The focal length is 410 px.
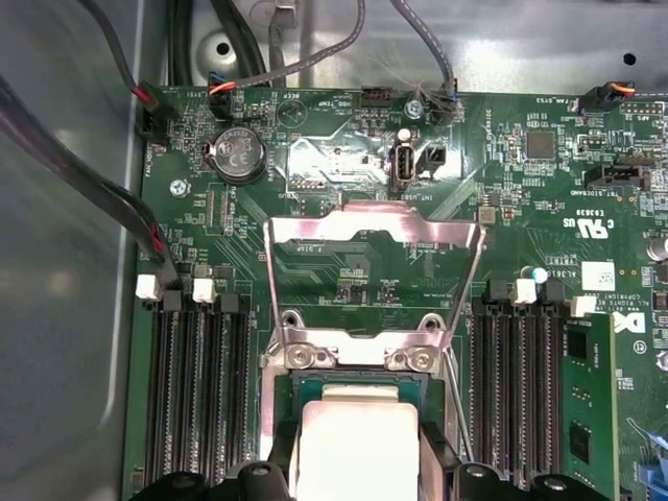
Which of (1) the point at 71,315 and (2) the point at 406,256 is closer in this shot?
(1) the point at 71,315

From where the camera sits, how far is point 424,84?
18.6 cm

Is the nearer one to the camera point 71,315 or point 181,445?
point 71,315

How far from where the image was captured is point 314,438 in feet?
0.486

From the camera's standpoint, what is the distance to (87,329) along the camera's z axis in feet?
0.461

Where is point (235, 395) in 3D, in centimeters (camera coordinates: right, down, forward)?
(-3.9, 5.4, 16.0)

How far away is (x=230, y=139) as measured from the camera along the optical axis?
16.5cm

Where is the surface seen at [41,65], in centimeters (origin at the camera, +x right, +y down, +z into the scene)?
(-8.3, -5.4, 11.6)

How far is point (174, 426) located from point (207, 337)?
36 mm

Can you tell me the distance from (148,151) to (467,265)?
139mm

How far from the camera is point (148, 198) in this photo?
16.9 cm

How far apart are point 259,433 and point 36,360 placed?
80 mm

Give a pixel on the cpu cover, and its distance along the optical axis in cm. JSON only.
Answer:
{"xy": [370, 218], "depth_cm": 11.0}

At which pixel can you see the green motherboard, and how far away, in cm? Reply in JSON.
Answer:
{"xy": [501, 209], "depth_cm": 16.8}

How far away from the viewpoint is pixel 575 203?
0.168 metres

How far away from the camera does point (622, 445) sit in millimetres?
159

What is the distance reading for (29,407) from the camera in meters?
0.115

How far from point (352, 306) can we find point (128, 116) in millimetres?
117
